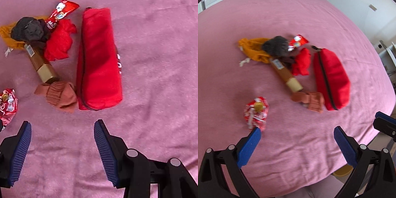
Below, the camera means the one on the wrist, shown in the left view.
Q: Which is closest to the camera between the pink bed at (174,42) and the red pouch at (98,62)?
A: The red pouch is in front.
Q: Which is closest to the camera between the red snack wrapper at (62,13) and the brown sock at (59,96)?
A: The brown sock is in front.
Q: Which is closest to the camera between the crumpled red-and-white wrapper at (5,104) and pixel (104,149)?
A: Pixel (104,149) is in front.
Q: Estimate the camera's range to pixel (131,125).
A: Depth: 25.2 centimetres.
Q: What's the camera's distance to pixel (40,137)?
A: Around 28.2 centimetres.
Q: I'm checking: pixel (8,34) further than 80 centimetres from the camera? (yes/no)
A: No.
